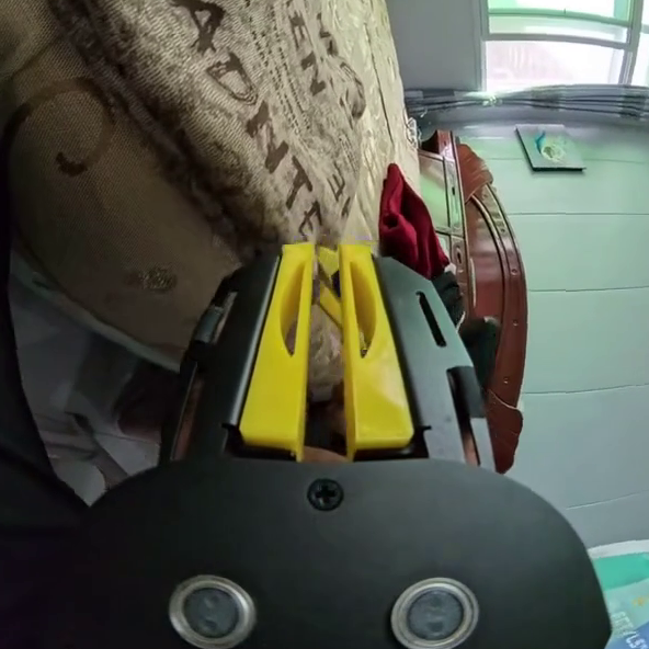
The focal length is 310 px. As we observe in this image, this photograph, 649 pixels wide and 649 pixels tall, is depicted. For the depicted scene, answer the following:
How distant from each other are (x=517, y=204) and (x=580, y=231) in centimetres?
50.5

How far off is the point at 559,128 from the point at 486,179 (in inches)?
43.41

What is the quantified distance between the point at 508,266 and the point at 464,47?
1.815m

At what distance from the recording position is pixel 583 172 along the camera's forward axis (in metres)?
1.749

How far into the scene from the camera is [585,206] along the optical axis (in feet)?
5.489

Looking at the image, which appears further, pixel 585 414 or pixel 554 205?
pixel 554 205

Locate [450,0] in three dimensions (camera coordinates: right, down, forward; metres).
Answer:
(0.943, -2.262, 1.285)

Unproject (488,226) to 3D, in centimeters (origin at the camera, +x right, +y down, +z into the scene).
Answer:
(107.5, -59.6, 177.6)

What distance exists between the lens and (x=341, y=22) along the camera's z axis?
1.425ft

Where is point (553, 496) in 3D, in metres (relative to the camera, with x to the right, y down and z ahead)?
(1.140, 0.951, 1.237)

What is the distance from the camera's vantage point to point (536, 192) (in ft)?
6.062

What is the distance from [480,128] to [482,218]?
3.844ft

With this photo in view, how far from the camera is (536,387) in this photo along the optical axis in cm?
145.8

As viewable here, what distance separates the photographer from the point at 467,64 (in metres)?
1.765

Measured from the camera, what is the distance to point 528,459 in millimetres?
1351

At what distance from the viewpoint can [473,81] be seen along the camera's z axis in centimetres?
190.5

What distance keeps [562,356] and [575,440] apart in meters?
0.470

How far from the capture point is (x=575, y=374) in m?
1.402

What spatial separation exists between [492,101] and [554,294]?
69.90 inches
